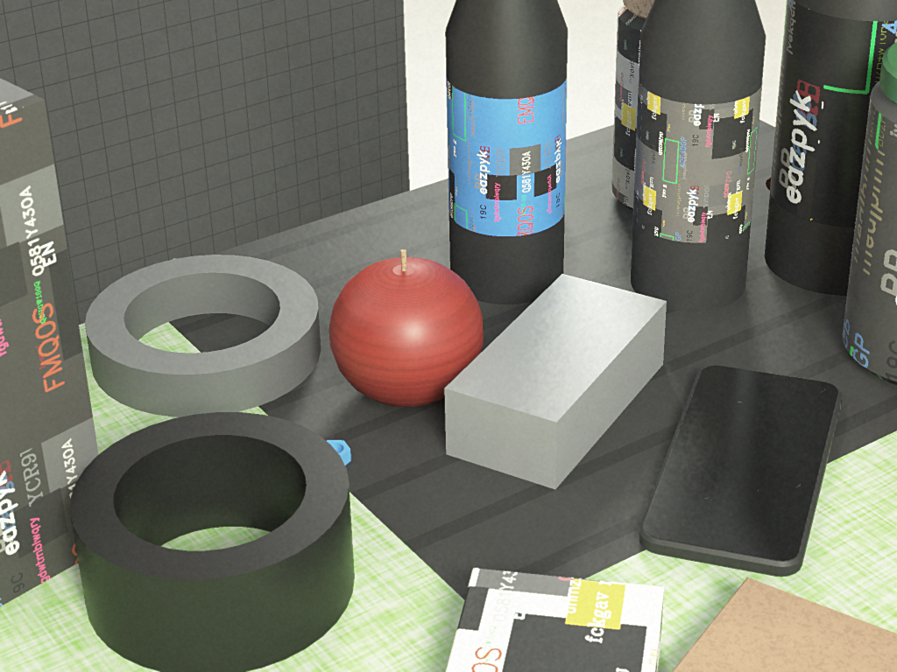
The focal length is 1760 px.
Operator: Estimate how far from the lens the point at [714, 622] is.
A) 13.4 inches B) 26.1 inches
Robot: B
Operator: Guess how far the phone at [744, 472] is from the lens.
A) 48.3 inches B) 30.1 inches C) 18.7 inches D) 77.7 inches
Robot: B
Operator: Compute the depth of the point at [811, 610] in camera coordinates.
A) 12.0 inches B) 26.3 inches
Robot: B
